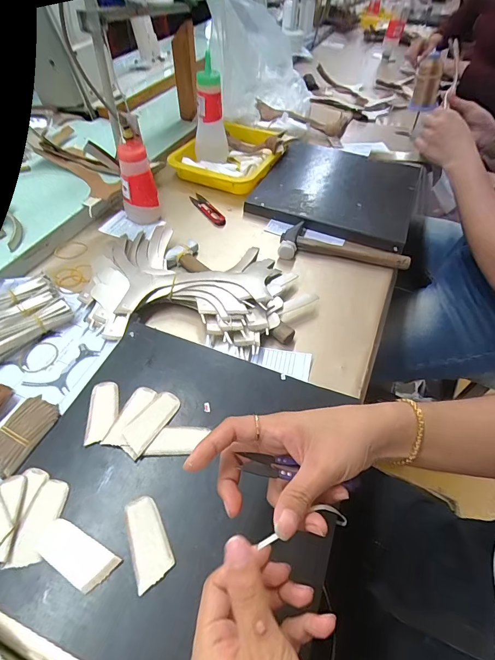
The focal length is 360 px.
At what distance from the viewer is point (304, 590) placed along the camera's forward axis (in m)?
0.235

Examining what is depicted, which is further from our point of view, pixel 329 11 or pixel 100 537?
pixel 329 11

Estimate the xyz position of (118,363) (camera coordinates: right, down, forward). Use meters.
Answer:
(-0.158, 0.041, 0.438)

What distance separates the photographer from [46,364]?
453mm

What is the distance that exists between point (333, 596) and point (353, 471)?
21.1cm

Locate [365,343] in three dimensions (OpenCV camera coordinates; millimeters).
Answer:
(169, 20, 510)

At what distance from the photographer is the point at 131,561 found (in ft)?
1.010

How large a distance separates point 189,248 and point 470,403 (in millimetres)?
440

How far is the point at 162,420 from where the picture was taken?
1.266ft

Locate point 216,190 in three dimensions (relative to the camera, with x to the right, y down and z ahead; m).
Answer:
(-0.063, -0.283, 0.725)

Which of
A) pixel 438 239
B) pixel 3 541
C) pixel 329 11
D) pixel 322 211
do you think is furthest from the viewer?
pixel 329 11

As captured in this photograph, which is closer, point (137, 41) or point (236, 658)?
point (236, 658)

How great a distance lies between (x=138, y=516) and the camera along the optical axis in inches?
12.96

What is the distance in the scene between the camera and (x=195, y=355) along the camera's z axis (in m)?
0.447

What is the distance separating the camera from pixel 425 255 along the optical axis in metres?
0.837

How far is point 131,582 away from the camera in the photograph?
0.980 ft

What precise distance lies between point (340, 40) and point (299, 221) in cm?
146.7

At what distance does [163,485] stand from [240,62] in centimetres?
89.8

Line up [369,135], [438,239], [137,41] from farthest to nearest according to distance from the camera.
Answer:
[137,41]
[369,135]
[438,239]

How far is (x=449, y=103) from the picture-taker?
0.652 m

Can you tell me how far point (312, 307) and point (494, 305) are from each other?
36.9cm

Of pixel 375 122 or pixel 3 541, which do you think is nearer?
pixel 3 541

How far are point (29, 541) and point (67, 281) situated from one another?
0.362 metres
